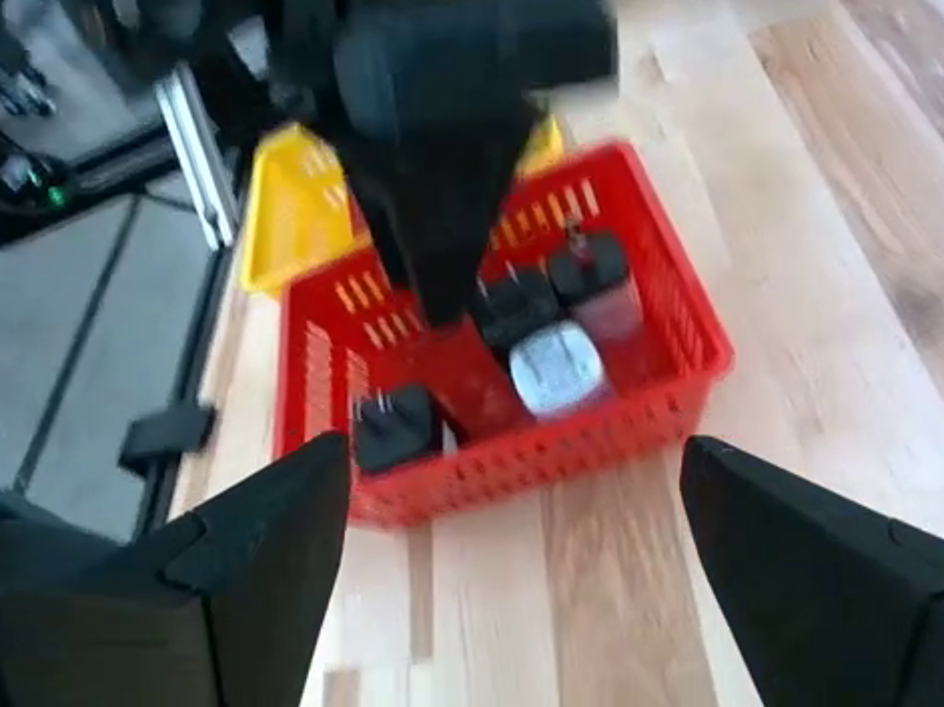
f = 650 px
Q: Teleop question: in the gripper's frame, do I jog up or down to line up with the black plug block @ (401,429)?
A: down
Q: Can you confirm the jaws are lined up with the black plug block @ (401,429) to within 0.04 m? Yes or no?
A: no
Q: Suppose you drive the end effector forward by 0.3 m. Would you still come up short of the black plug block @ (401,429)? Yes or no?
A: no
